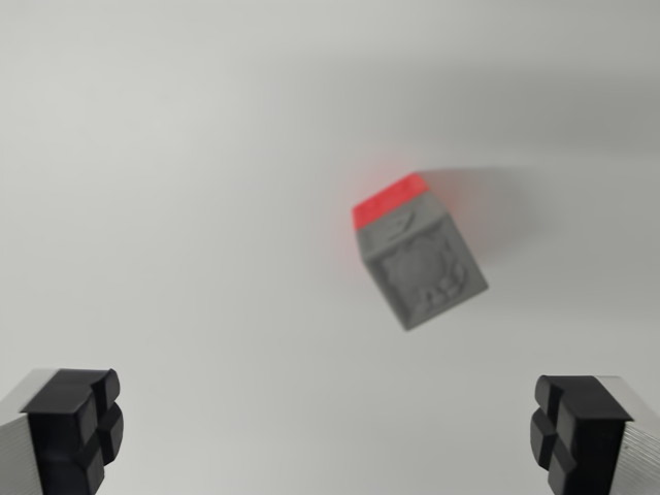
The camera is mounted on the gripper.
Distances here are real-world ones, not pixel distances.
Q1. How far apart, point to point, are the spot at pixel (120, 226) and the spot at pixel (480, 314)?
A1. 285 mm

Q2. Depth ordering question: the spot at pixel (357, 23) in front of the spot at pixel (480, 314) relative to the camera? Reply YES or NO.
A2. YES

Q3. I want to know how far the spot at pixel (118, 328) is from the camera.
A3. 417 mm

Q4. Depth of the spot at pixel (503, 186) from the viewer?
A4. 384 mm

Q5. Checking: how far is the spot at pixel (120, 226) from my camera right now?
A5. 390 mm

